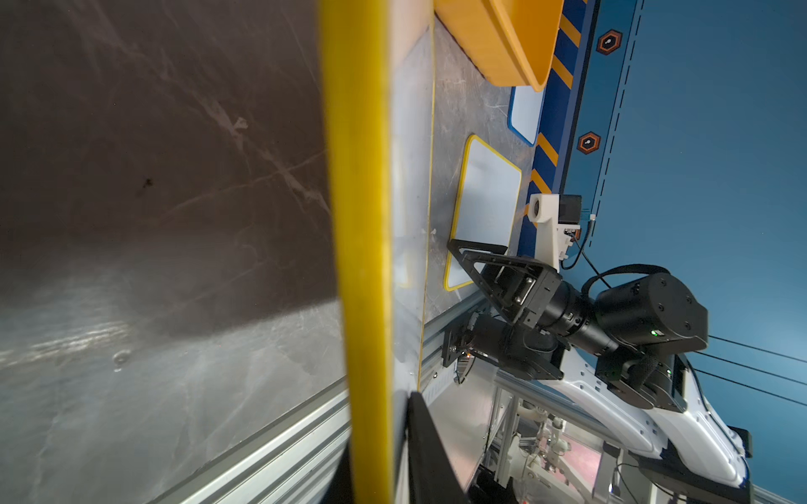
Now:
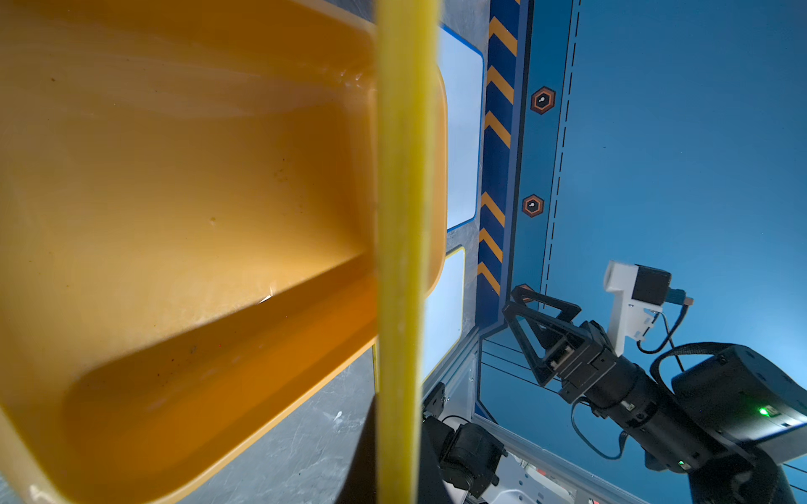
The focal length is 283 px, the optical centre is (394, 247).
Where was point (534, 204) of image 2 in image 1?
[590, 142]
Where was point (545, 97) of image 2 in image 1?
[611, 39]
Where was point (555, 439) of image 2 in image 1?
hidden
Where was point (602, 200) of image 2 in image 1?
[660, 133]
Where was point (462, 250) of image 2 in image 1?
[520, 170]
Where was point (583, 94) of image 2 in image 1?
[649, 35]
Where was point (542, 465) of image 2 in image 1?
[573, 417]
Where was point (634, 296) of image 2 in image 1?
moved
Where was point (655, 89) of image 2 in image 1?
[720, 27]
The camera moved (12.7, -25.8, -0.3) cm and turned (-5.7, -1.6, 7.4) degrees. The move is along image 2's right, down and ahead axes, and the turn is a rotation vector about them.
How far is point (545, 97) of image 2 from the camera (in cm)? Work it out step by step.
In image 1: (611, 39)
Lens distortion: small, but non-square pixels can throw off triangulation
Depth by eye ≈ 54.5 cm
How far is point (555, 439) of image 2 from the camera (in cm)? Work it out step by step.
In image 1: hidden, so can't triangulate
Depth by eye ≈ 71.6 cm
